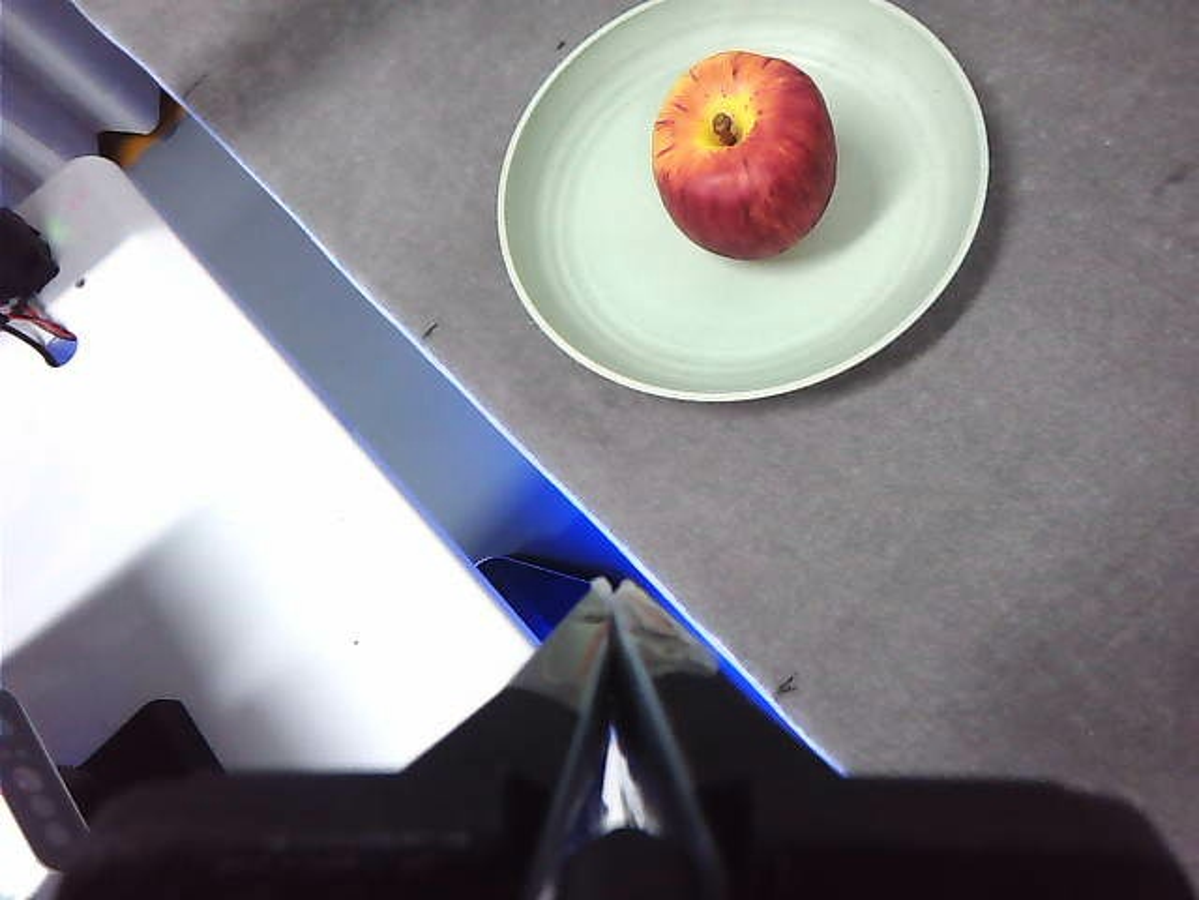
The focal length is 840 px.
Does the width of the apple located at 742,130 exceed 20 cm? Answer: No.
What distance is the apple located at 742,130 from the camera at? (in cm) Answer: Around 31 cm.
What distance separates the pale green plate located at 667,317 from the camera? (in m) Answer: Around 0.36 m.
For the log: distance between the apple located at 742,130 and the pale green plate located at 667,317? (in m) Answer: Around 0.08 m.
